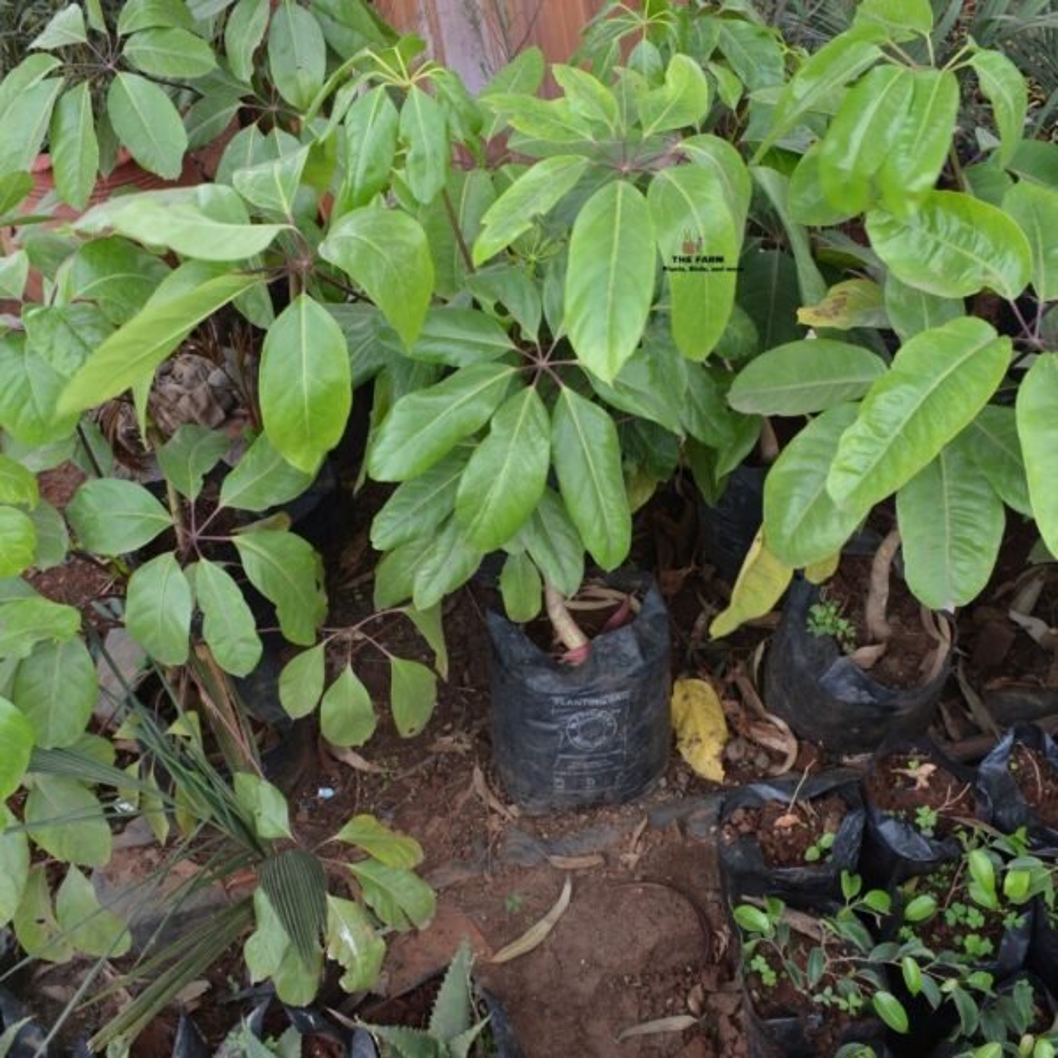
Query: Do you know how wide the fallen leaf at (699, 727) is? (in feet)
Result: 0.2 ft.
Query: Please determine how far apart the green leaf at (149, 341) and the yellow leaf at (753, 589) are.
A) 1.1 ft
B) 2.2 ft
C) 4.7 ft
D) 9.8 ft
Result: B
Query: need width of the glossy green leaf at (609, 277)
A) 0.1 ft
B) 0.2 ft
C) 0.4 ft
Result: B
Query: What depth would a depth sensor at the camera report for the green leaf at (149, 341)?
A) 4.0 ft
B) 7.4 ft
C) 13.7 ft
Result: A
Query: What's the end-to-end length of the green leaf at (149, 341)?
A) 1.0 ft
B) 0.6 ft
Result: B
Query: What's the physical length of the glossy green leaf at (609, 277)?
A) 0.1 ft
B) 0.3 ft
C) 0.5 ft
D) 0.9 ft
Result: C
